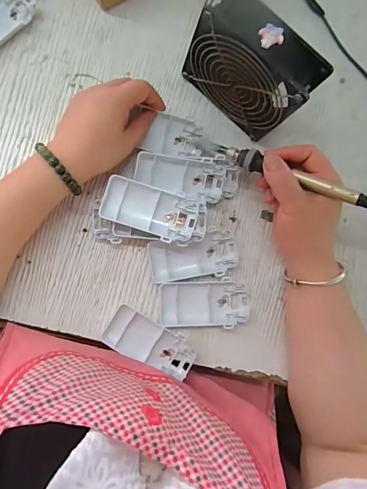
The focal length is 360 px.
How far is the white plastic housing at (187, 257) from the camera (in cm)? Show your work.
Edge pixels: (149, 264), (237, 249)
Real size ≈ 9.5 cm
Size in the image = √((237 − 149)² + (264 − 249)²) = 89 px
Depth = focal length × real size ÷ size in the image = 360 × 9.5 ÷ 89 = 38.4 cm
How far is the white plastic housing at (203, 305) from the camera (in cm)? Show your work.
Edge pixels: (159, 304), (249, 304)
Real size ≈ 9.5 cm
Size in the image = 249 − 159 = 90 px
Depth = focal length × real size ÷ size in the image = 360 × 9.5 ÷ 90 = 38.0 cm
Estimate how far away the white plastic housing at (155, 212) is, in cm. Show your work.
Edge pixels: (103, 194), (195, 227)
Real size ≈ 9.9 cm
Size in the image = √((195 − 103)² + (227 − 194)²) = 98 px
Depth = focal length × real size ÷ size in the image = 360 × 9.9 ÷ 98 = 36.4 cm
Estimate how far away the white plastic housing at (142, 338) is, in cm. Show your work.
Edge pixels: (109, 322), (191, 366)
Real size ≈ 9.6 cm
Size in the image = √((191 − 109)² + (366 − 322)²) = 93 px
Depth = focal length × real size ÷ size in the image = 360 × 9.6 ÷ 93 = 37.2 cm
